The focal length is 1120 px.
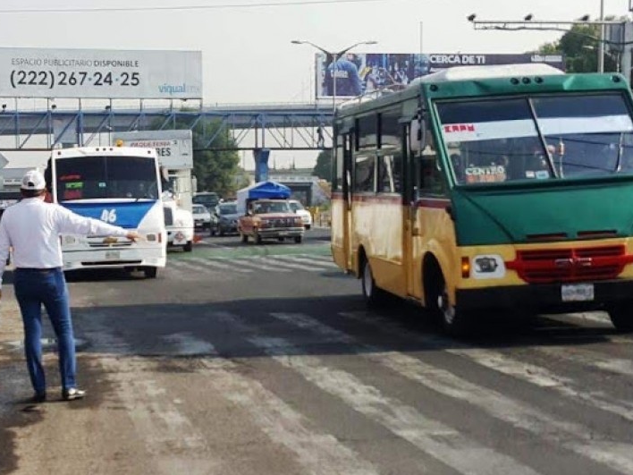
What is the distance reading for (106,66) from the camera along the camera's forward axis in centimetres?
6556

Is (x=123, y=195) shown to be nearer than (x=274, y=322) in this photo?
No

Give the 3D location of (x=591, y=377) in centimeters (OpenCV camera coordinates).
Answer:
(240, 123, 984)

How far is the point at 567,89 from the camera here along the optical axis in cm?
1249

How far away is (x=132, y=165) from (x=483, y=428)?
713 inches

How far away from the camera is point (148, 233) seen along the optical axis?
24116 millimetres

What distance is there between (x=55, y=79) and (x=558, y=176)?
56.5 metres

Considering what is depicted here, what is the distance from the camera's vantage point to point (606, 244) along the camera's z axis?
1155 centimetres

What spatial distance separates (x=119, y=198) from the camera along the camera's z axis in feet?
80.6

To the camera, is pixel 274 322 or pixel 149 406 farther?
pixel 274 322

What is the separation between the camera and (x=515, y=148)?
12.1 metres

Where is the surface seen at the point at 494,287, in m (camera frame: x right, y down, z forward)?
(1.81, 0.51, 11.43)

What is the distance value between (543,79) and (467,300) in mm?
2794

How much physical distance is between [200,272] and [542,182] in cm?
1644

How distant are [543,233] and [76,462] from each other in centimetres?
589

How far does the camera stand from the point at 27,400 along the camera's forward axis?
955 cm

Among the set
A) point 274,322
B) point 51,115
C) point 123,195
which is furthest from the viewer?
point 51,115

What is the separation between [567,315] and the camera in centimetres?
1464

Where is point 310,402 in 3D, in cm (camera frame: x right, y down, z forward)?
(-5, 134, 912)

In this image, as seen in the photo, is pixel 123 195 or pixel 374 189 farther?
pixel 123 195

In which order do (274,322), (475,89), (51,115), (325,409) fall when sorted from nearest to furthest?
1. (325,409)
2. (475,89)
3. (274,322)
4. (51,115)

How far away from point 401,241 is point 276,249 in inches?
1005

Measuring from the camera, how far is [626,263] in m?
11.6
